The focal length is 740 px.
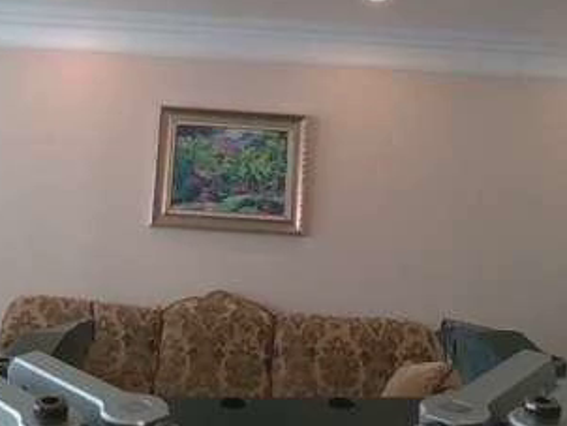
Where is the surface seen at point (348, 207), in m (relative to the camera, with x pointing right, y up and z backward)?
(0.328, 0.033, -3.836)

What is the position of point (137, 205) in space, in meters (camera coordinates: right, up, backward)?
(-0.751, 0.040, -3.742)

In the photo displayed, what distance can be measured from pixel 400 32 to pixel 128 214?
5.752ft

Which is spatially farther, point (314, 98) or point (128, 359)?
point (314, 98)

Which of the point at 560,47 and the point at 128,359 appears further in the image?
the point at 560,47

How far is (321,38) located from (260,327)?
1.597m

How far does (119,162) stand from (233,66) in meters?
0.798

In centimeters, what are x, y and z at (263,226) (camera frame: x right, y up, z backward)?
(-10.7, -6.4, -377.6)

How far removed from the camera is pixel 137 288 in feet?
12.079

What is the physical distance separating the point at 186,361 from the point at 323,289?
813 millimetres

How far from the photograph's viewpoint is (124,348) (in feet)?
10.948

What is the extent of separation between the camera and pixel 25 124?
3751 mm

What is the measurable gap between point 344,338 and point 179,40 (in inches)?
70.26

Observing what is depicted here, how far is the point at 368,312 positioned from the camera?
3.765 m

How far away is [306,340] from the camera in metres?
3.411

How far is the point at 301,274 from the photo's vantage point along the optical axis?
3764mm

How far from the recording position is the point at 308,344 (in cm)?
340.7

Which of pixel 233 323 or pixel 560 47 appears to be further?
pixel 560 47

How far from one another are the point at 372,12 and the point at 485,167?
101.1 cm

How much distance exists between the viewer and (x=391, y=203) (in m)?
3.859

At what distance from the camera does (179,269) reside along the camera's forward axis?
12.189 feet
